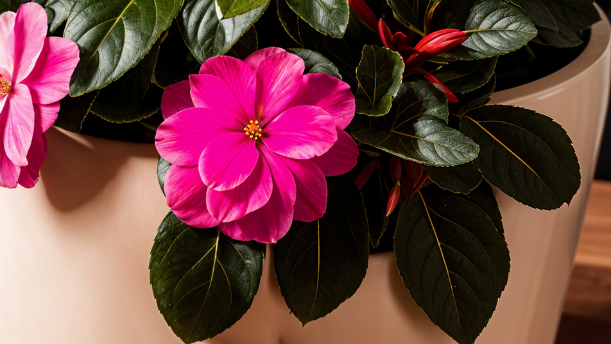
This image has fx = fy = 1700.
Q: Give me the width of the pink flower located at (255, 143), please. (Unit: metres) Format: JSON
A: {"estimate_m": 0.069}
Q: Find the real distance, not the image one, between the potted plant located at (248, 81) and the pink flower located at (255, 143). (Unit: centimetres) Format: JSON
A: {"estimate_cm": 2.1}
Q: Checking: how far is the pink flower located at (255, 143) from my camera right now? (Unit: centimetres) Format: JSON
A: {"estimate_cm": 55.7}
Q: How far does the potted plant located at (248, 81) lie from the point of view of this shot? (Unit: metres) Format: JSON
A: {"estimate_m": 0.560}
